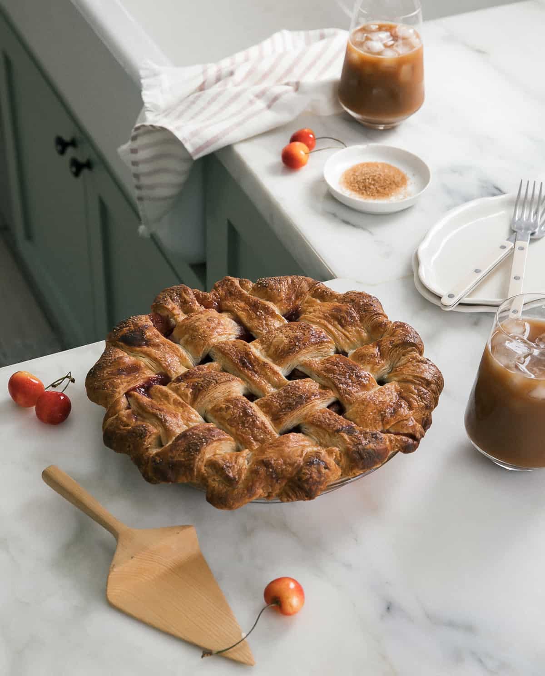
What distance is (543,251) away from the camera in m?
1.09

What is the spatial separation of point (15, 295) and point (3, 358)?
336mm

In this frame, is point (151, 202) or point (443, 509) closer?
point (443, 509)

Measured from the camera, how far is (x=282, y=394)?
2.56 feet

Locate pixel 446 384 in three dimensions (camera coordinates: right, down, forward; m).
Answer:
(0.20, 0.05, 0.91)

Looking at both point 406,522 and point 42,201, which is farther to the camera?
point 42,201

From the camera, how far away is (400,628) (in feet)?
2.22

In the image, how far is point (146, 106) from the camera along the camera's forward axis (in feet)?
4.39

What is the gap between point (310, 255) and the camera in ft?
3.63

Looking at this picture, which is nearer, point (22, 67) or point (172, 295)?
point (172, 295)

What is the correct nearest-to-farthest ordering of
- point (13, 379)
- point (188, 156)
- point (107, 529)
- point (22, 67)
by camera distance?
point (107, 529) → point (13, 379) → point (188, 156) → point (22, 67)

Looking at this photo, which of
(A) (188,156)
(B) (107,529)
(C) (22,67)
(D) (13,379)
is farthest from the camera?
(C) (22,67)

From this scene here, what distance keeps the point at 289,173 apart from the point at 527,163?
0.39 meters

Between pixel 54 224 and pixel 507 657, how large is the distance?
1978 mm

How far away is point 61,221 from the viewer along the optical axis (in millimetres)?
2252

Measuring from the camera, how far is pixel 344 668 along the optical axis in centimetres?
65

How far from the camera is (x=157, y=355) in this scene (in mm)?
819

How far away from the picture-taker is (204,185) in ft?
4.79

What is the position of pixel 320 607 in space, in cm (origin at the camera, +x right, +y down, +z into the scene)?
(4, 24, 69)

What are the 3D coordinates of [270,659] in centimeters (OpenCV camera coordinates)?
(0, 27, 65)

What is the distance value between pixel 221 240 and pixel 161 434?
768 millimetres

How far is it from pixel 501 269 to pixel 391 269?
5.9 inches

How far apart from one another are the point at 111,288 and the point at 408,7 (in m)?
1.09
